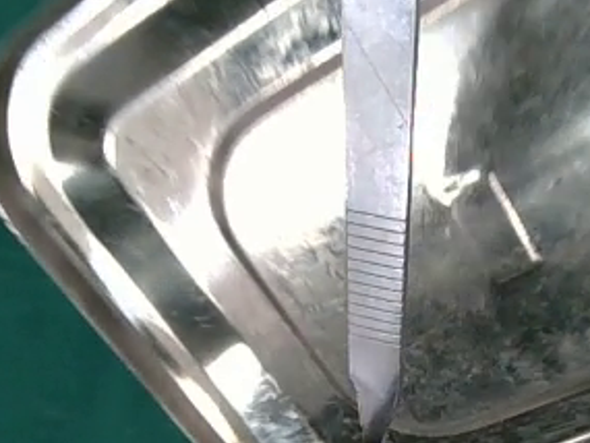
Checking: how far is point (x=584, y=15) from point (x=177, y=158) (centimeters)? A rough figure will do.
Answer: 9 cm.
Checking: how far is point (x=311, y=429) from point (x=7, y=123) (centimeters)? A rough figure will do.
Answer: 10 cm.
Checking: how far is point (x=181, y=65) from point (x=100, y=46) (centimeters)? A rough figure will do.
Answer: 2 cm.
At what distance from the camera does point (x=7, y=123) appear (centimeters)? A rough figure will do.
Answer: 20 cm.
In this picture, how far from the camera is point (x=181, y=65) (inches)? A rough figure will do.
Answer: 7 in.
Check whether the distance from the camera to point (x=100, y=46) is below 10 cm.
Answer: No.
